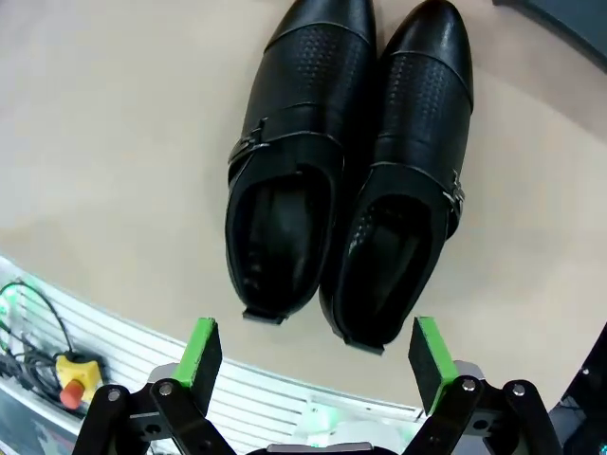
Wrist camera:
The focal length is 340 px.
How far away from the viewer does the loose shoes @ (351,171) sit?
A. 0.472 m B. 0.304 m C. 0.126 m D. 0.196 m

D.

I need to know: is the point at (469,320) nearer the camera than the point at (252,56) is?
A. Yes B. No

B.

Tell me how far into the scene the table @ (114,141) sits, measured from the camera.
A. 0.663 m B. 0.279 m C. 0.430 m

B.

